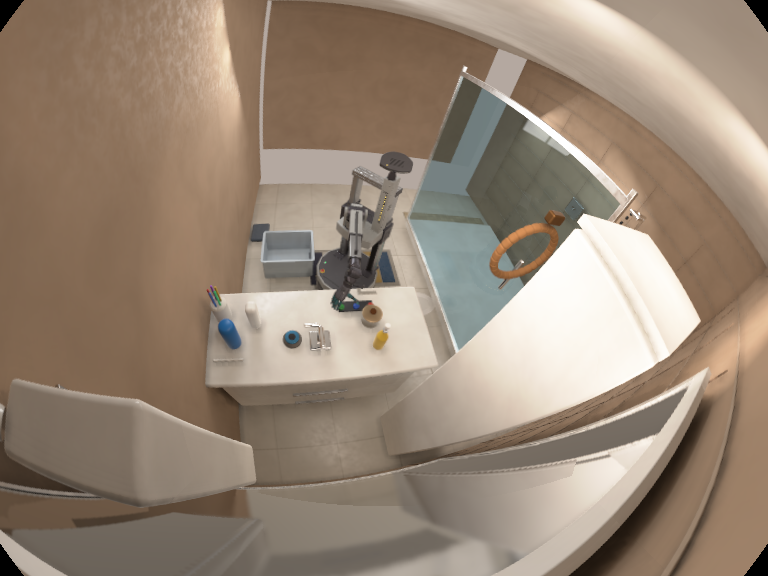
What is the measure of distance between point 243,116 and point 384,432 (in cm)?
319.6

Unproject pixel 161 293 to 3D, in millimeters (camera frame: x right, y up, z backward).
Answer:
(-920, -23, -893)

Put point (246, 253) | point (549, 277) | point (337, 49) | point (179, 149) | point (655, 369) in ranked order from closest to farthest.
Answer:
point (549, 277)
point (179, 149)
point (655, 369)
point (246, 253)
point (337, 49)

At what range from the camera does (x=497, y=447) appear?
1.37 m

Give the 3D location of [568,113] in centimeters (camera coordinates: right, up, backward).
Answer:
(228.6, 216.2, -242.7)

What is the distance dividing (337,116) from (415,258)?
295.0 centimetres

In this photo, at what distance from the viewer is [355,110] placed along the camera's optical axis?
4114 millimetres

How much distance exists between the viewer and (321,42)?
297.3 cm

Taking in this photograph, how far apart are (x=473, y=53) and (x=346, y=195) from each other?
3443mm

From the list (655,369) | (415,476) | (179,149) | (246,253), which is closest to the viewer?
(415,476)

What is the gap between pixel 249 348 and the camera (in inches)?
59.43

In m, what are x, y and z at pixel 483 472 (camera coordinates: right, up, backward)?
(0.237, -0.439, -0.531)

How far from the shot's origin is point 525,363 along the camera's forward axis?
70.6cm

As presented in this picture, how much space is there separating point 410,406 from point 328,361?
1.836ft

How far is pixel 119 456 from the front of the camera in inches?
6.29

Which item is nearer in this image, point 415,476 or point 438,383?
point 415,476

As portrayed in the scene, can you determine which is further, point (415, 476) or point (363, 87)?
point (363, 87)

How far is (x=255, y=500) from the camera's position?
2.011 feet

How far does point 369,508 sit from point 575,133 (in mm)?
3827

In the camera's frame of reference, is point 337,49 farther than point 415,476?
Yes

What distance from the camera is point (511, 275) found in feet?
3.83

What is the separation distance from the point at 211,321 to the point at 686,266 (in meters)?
3.82

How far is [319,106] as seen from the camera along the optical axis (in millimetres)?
3907
